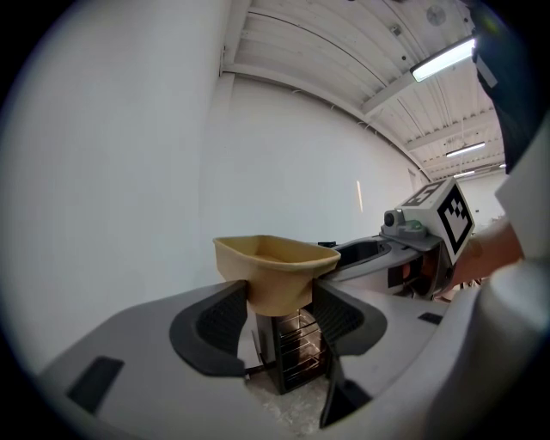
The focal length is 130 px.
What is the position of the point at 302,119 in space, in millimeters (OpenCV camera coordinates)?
(256, -1041, 1159)

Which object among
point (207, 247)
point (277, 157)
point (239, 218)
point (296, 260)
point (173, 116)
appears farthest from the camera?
point (277, 157)

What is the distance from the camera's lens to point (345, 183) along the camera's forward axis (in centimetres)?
128.1

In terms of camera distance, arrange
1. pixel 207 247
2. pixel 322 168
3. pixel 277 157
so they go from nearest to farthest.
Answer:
pixel 207 247, pixel 277 157, pixel 322 168

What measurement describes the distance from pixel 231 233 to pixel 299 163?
80.2 centimetres

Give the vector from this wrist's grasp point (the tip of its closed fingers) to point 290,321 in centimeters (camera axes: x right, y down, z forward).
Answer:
(8.9, 70.8, 69.8)

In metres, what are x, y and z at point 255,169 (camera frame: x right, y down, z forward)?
(-0.163, -0.365, 0.921)

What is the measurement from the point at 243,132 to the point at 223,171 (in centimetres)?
38.5

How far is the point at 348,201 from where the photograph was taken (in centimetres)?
126.5

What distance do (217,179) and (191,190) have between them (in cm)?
24.7

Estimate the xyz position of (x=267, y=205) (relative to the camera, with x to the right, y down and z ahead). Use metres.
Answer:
(-0.072, -0.094, 0.929)

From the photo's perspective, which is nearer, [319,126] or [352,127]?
[319,126]

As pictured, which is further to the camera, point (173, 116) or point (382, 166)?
point (382, 166)

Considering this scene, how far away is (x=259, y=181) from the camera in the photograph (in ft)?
3.037

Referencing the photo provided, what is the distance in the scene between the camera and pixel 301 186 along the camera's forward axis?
105.7 cm

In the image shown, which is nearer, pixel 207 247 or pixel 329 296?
pixel 329 296

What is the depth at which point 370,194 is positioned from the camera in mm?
1458

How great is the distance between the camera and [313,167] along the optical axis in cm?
113.1

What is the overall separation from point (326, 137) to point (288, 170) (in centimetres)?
72.5

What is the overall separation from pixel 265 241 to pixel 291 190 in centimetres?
88.1

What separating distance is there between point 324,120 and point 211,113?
123.8cm

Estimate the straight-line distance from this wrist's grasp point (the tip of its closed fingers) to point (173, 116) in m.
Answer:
0.657

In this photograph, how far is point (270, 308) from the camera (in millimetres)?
89

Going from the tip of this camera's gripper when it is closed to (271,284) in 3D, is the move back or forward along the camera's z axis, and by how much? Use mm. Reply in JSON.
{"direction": "back", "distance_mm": 27}

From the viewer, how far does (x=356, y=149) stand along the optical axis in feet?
4.773

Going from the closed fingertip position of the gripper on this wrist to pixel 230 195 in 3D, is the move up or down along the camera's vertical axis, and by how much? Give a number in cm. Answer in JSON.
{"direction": "up", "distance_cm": 21.0}

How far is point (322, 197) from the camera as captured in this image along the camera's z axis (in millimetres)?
1133
